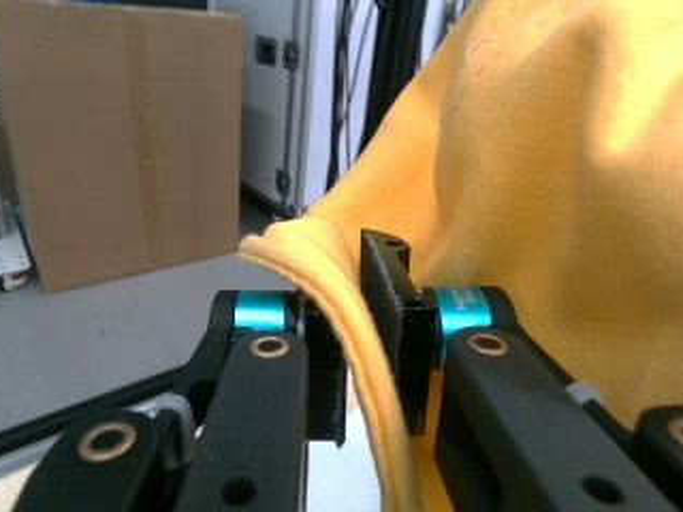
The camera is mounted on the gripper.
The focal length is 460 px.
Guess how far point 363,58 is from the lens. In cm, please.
115.7 cm
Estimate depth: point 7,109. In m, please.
1.171 m
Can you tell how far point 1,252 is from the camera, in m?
1.435 m
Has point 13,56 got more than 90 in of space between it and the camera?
no
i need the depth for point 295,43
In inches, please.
67.5 in
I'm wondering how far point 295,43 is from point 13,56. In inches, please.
36.9 in
